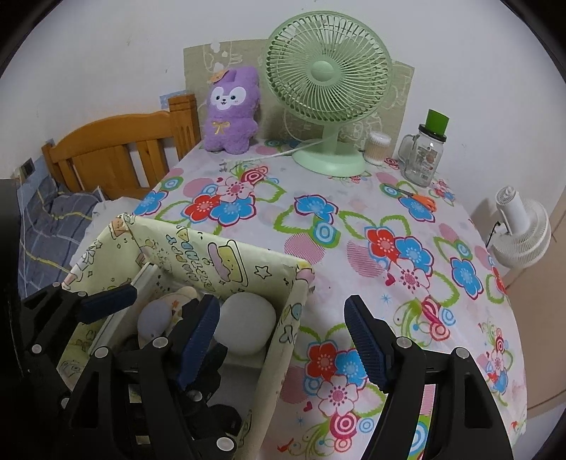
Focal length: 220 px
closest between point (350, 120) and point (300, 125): Point (350, 120).
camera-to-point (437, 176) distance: 49.6 cm.
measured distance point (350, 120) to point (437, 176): 37.8 cm.
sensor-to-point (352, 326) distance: 10.1 cm.
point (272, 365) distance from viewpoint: 10.5 cm.
